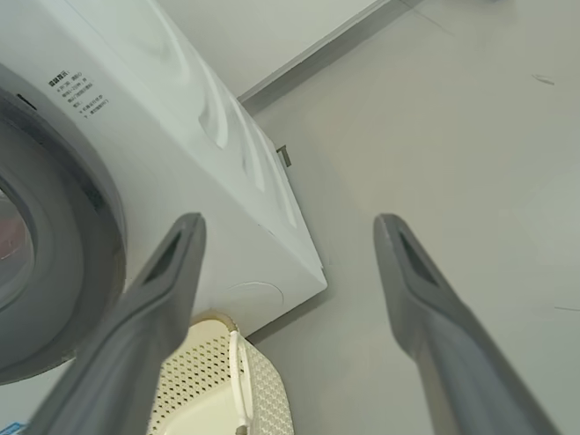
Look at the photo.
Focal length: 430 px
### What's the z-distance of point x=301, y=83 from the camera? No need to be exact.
~106 cm

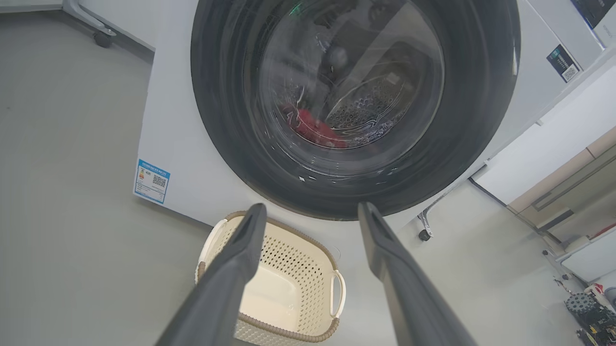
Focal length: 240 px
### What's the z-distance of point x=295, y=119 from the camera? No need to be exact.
~45 cm

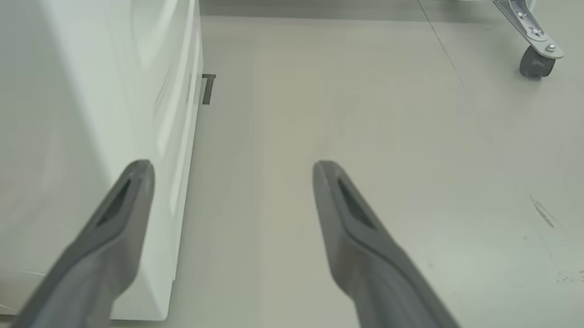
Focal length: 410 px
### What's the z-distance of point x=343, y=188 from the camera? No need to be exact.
~10 cm

